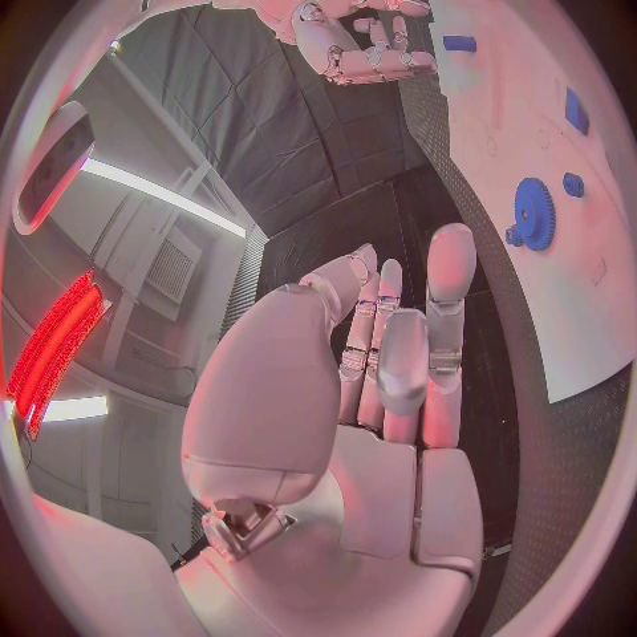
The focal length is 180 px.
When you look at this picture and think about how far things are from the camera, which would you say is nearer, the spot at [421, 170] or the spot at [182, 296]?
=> the spot at [421, 170]
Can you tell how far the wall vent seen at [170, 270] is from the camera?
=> 133.5 cm
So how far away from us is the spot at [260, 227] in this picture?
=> 133.2 cm
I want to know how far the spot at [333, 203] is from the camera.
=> 111.6 cm
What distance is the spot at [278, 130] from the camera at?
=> 77.5 cm
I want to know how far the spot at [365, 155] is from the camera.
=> 84.6 cm
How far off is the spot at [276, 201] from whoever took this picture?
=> 114.7 cm
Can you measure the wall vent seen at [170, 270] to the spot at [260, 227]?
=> 97.2 cm
